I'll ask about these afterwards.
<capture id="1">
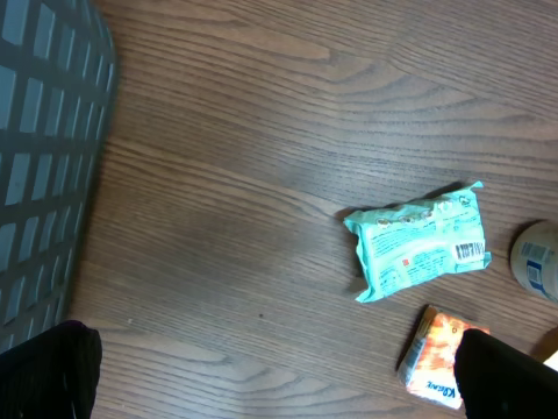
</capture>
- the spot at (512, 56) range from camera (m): 0.324
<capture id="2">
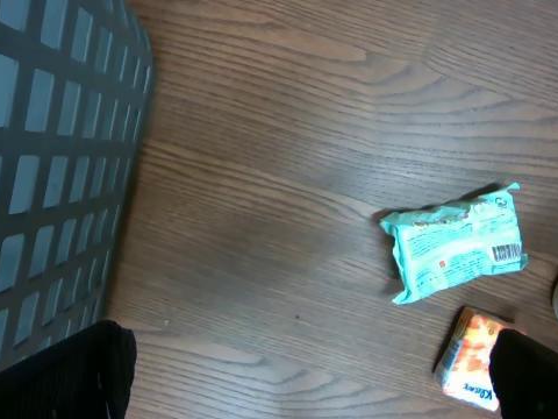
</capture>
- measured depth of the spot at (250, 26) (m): 0.318
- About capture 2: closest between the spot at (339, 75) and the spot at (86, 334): spot at (86, 334)
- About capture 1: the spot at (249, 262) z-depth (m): 0.336
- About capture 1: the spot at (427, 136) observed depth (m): 0.329
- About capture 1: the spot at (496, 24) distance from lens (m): 0.321
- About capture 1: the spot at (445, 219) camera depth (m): 0.309
